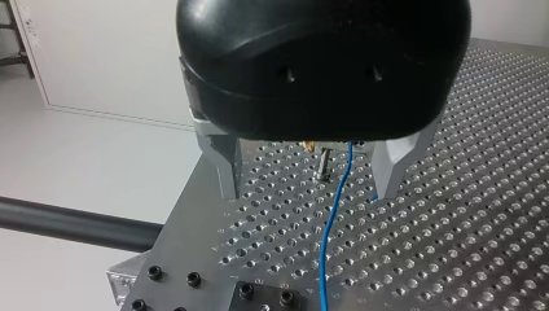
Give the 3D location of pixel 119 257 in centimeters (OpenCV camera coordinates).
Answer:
(-48.0, 28.3, 120.1)

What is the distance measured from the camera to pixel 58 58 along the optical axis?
5.102 ft

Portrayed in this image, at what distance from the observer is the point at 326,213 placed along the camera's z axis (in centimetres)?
37.6

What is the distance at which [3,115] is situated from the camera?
1.66 m

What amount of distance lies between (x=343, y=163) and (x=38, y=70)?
1.61m

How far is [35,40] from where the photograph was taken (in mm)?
1519

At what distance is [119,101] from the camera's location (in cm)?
164.0

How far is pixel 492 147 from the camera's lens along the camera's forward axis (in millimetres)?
494

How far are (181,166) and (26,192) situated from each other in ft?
1.71

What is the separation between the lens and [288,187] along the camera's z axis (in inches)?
15.82

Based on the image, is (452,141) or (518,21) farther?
(518,21)

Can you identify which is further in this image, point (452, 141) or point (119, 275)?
point (452, 141)

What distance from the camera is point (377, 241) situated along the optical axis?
0.35 m

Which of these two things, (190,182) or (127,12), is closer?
(190,182)

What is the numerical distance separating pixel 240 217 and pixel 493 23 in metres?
1.19

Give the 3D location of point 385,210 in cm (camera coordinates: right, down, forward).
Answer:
(10.6, 4.6, 38.8)

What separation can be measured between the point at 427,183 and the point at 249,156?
0.643 ft

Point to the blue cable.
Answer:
(330,222)
